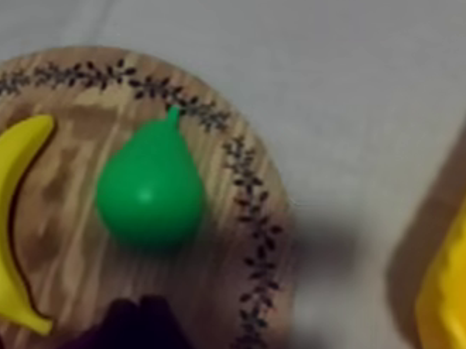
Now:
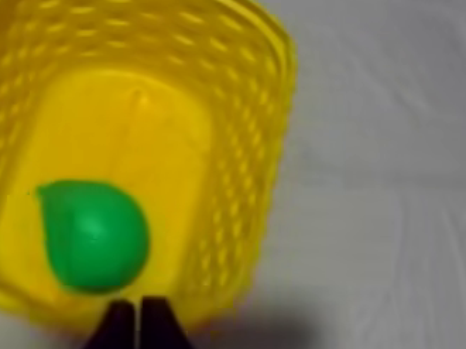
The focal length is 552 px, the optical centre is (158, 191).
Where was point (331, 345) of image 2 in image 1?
out of view
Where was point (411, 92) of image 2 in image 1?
out of view
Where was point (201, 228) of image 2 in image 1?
out of view
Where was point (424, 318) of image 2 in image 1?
out of view
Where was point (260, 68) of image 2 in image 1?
out of view
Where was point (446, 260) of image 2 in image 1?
out of view
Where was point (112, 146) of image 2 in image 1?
out of view
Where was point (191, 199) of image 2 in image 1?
out of view
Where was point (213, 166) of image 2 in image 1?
out of view
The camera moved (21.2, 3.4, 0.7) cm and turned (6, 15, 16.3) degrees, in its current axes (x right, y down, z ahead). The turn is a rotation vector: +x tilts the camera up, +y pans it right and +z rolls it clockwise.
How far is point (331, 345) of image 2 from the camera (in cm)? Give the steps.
In image 1: out of view, so can't triangulate
Depth ~ 33.9 cm
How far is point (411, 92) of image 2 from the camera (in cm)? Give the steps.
In image 1: out of view, so can't triangulate
Depth ~ 41.6 cm
